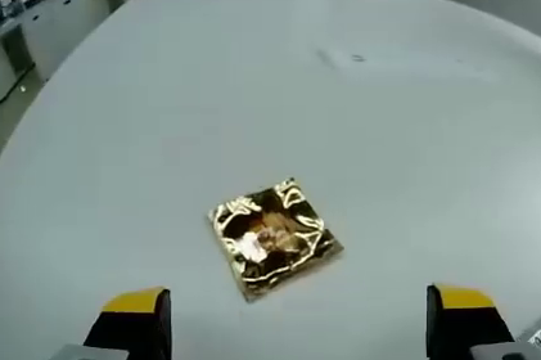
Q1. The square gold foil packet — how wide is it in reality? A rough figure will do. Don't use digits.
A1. Six centimetres

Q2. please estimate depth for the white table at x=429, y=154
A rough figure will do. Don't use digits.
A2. Twenty-one centimetres

